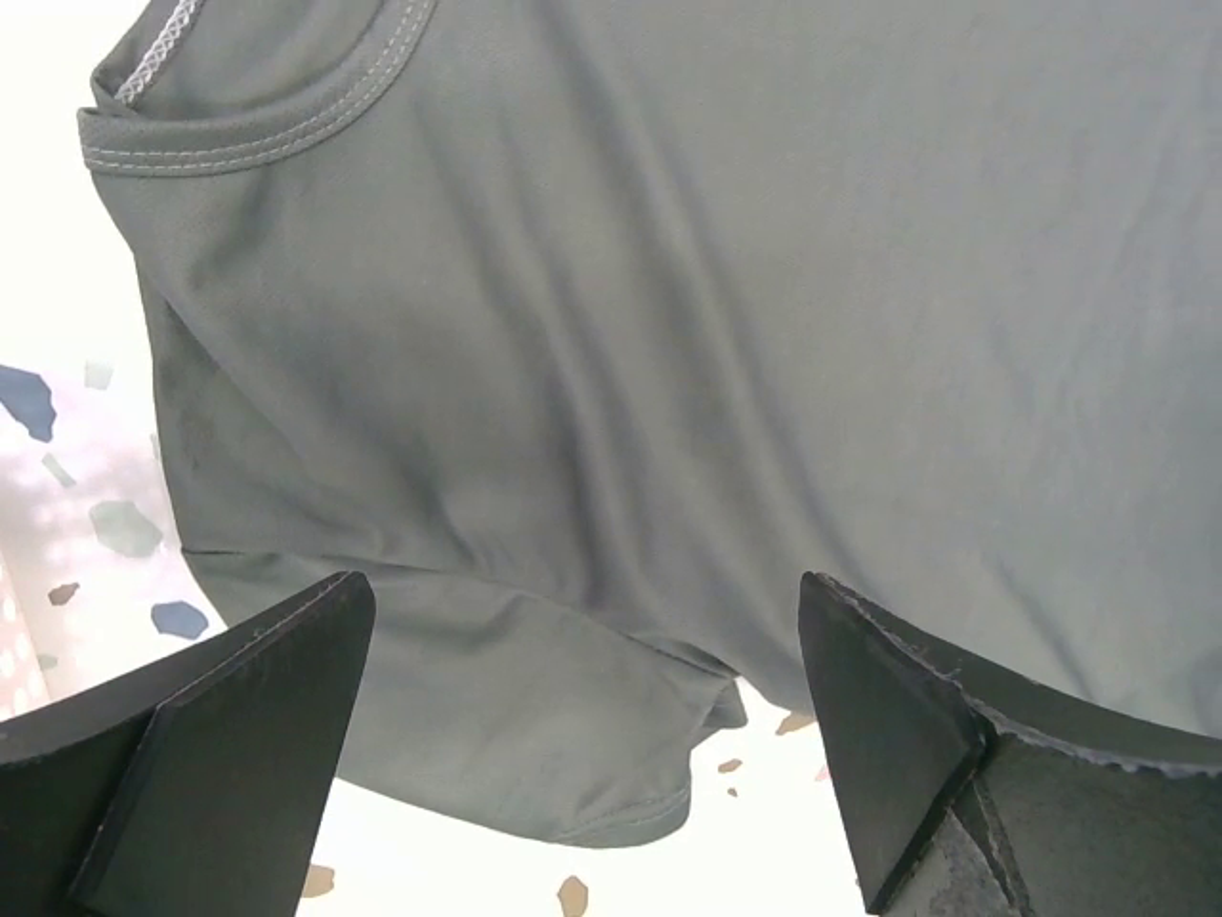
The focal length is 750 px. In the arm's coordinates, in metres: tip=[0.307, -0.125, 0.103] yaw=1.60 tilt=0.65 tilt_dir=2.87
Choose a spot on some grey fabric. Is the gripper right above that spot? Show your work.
Grey fabric: pixel (587, 323)
Where the gripper would land: (529, 475)
Error right in the image ≈ 0.018 m
Error up in the image ≈ 0.047 m
Image right, in the arm's axes = (cos(yaw), sin(yaw)) = (cos(1.60), sin(1.60)) = (-0.029, 1.000)
Image up, in the arm's axes = (-sin(yaw), cos(yaw)) = (-1.000, -0.029)
Move = error right × image right + error up × image up = 0.018 × (-0.029, 1.000) + 0.047 × (-1.000, -0.029) = (-0.048, 0.017) m
Goal = tip + move = (0.307, -0.125) + (-0.048, 0.017) = (0.259, -0.108) m
Distance to move = √((-0.048)² + 0.017²) = 0.051 m
Lined up (within 0.02 m)? 0.051 ≥ 0.02, so no
